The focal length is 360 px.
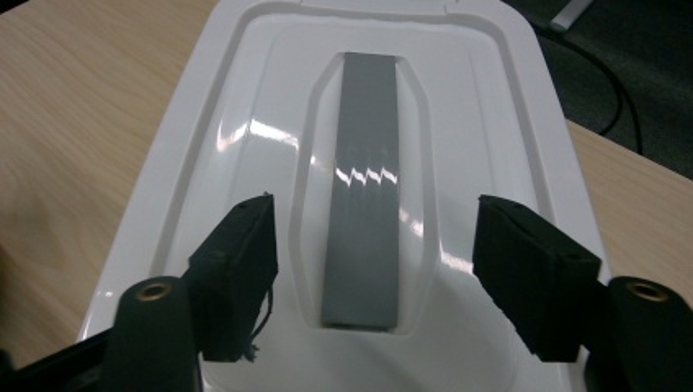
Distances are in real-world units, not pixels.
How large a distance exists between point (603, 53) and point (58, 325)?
169.8 centimetres

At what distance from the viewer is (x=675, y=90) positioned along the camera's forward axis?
1.24 meters

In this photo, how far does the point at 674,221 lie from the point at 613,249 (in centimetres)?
6.4

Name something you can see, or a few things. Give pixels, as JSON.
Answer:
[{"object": "grey handle strip", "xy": [365, 187]}]

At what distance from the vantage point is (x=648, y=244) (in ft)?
0.90

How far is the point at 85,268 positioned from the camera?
0.25 metres

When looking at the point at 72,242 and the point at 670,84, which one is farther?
the point at 670,84

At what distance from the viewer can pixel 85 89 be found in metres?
0.33

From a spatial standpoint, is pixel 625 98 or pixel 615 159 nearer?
pixel 615 159

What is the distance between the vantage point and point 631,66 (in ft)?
4.23

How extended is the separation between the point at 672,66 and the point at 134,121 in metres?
1.74

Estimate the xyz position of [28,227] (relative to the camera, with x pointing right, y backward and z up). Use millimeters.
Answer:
(-237, -264, -24)

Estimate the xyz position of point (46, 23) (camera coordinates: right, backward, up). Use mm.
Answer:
(-315, -372, 181)

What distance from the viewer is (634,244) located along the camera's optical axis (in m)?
0.27

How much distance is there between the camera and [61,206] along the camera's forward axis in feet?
0.90

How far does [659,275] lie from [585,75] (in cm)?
127.0

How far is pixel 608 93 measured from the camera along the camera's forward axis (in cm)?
121.9

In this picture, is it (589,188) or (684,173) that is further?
(684,173)
